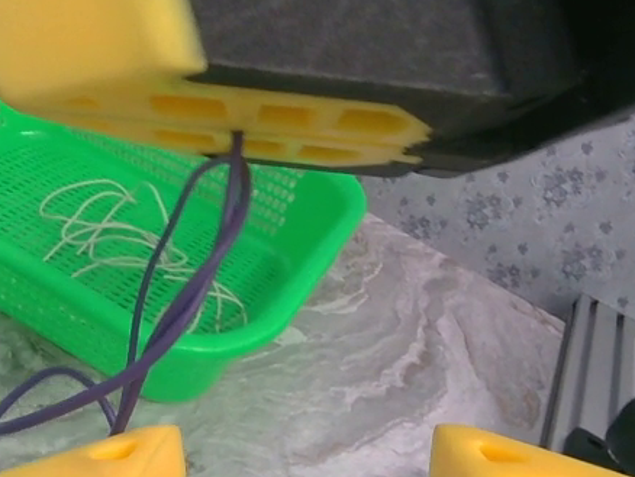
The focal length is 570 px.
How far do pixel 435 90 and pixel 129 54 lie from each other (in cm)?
3.4

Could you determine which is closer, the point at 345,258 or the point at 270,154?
the point at 270,154

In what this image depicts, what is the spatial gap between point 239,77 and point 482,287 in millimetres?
552

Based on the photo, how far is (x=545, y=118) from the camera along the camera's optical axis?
0.274ft

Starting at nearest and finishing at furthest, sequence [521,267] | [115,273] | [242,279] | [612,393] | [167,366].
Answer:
[167,366] < [115,273] < [242,279] < [612,393] < [521,267]

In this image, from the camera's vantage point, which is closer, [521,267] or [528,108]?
[528,108]

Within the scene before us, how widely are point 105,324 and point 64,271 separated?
15.9 centimetres

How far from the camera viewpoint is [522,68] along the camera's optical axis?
2.64 inches

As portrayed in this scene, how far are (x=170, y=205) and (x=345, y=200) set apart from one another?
6.73 inches

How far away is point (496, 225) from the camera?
645 millimetres

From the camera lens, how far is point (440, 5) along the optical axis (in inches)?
2.50

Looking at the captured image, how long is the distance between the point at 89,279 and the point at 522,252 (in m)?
0.459

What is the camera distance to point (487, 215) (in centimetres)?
64.5

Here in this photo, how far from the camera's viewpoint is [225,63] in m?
0.060

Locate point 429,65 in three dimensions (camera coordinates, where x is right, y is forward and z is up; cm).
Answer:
(1.2, 6.3, 1.9)

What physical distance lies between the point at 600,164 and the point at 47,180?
1.726ft

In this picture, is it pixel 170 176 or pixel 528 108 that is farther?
pixel 170 176

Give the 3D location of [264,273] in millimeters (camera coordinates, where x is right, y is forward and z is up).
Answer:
(-46, 489, -30)

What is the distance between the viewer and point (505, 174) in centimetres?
61.8

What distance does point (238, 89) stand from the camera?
0.214 ft

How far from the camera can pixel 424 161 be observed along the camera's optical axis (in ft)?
0.316

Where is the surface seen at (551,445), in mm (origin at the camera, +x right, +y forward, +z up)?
(179, 439, -159)

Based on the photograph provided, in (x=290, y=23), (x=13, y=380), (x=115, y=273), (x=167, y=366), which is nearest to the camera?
(x=290, y=23)
